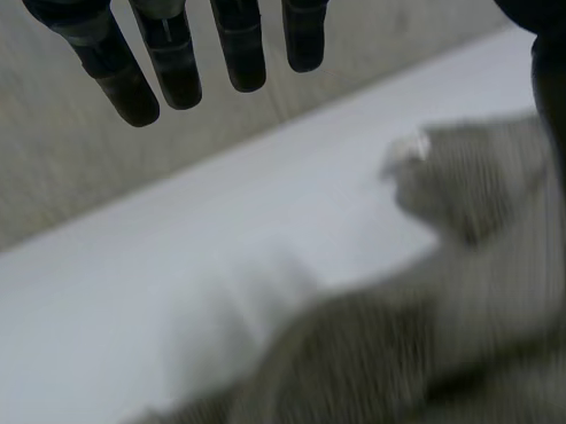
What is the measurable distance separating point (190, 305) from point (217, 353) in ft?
0.218

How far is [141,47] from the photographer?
553mm

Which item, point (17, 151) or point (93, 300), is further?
point (17, 151)

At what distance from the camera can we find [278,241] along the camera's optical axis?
1.230ft

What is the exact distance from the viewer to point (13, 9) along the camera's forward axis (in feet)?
1.660

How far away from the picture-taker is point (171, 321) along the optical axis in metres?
0.332

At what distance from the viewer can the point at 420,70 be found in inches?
25.77

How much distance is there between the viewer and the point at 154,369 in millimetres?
292

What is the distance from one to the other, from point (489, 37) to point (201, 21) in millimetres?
445

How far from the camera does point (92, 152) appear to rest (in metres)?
0.573

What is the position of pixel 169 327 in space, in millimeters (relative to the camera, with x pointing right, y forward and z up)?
(-82, 328, -84)

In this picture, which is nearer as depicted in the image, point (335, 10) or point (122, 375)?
point (122, 375)

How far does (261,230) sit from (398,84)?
1.163 feet

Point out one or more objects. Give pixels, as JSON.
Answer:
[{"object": "label", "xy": [409, 148]}, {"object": "towel", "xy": [409, 394]}]

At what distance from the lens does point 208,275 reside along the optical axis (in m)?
0.368

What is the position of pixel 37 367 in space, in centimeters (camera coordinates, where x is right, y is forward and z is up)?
(-18.1, 33.9, -11.5)

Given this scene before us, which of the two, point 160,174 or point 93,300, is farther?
point 160,174

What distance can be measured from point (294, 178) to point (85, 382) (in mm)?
263
